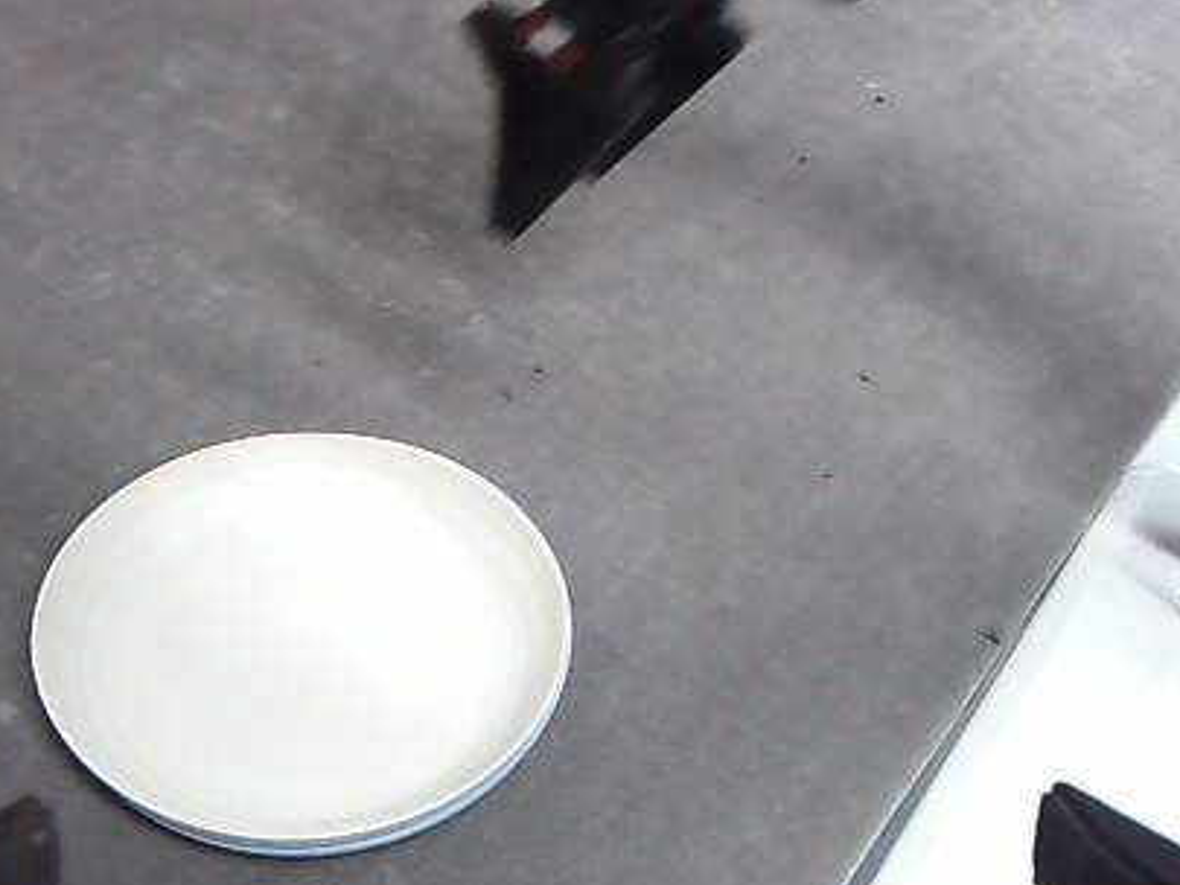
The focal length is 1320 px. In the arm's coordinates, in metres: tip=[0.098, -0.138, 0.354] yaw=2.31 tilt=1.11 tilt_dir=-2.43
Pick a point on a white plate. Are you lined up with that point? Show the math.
White plate: at (301, 639)
Going straight down, the gripper lands: below the image
Gap right in the image ≈ -0.091 m
Gap up in the image ≈ 0.268 m
Image right, in the arm's axes = (cos(yaw), sin(yaw)) = (cos(2.31), sin(2.31)) = (-0.674, 0.739)
Image up, in the arm's axes = (-sin(yaw), cos(yaw)) = (-0.739, -0.674)
Move = gap right × image right + gap up × image up = -0.091 × (-0.674, 0.739) + 0.268 × (-0.739, -0.674) = (-0.137, -0.248) m
New position = tip + move = (0.098, -0.138) + (-0.137, -0.248) = (-0.039, -0.386) m
Length of the move = √((-0.137)² + (-0.248)²) = 0.283 m
Lined up (within 0.02 m)? 0.283 ≥ 0.02, so no
